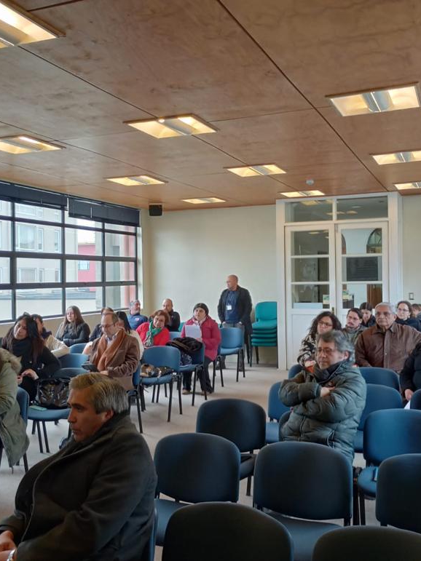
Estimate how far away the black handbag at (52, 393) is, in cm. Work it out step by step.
Edge pixels: (36, 395), (68, 395)
Physical size ≈ 29.3 cm
Size in pixels = 68 − 36 = 32 px
Focal length ≈ 580 px
Depth = focal length × physical size ÷ size in pixels = 580 × 29.3 ÷ 32 = 531.1 cm
